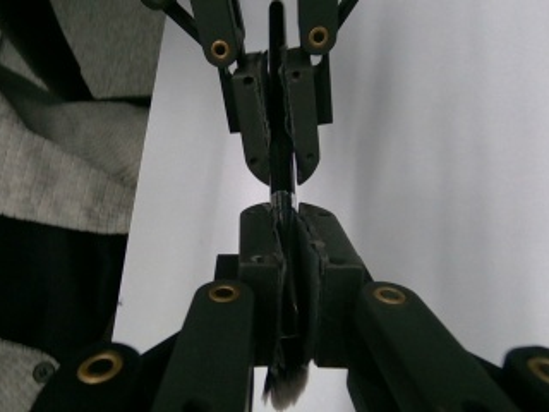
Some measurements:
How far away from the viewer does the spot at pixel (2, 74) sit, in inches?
12.5
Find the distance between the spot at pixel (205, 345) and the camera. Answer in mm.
58
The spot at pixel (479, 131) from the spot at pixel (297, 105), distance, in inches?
7.1
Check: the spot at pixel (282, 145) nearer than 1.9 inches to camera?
No.
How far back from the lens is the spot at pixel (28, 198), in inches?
10.9
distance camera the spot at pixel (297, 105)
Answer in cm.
9.2
